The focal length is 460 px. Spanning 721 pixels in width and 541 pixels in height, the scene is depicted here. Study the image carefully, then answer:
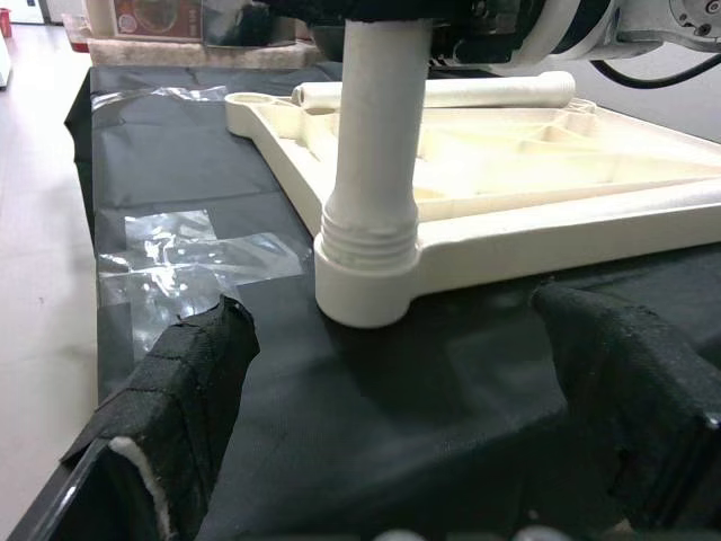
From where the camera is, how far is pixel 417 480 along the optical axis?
0.16 metres

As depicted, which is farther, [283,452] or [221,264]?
[221,264]

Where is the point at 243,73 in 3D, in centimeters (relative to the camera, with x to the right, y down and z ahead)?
(-18.7, -30.6, 72.3)

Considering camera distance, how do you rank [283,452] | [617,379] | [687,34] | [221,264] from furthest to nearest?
[221,264]
[687,34]
[283,452]
[617,379]

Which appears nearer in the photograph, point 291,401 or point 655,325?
point 655,325

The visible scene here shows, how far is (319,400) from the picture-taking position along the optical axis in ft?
0.60

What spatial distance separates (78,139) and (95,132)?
34.6 centimetres

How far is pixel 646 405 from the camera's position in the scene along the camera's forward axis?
0.07 meters

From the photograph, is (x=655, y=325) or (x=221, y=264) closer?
(x=655, y=325)

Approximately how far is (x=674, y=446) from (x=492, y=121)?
481 mm

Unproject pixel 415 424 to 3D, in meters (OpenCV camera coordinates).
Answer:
(0.021, 0.061, 0.176)

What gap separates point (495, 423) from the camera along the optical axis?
0.18 metres

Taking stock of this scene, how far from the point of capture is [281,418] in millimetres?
174

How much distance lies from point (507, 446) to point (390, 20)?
0.16 metres

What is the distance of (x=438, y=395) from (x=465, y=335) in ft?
0.14

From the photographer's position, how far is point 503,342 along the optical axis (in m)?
0.22

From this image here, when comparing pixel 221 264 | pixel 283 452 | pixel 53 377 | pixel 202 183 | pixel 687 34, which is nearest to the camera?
pixel 283 452

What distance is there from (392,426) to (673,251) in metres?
0.26

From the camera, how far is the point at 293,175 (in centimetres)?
31.8

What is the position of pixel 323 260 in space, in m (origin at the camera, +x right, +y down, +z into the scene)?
(-0.018, -0.003, 0.212)

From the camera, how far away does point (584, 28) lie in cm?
18.1

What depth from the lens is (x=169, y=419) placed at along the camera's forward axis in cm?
6.5
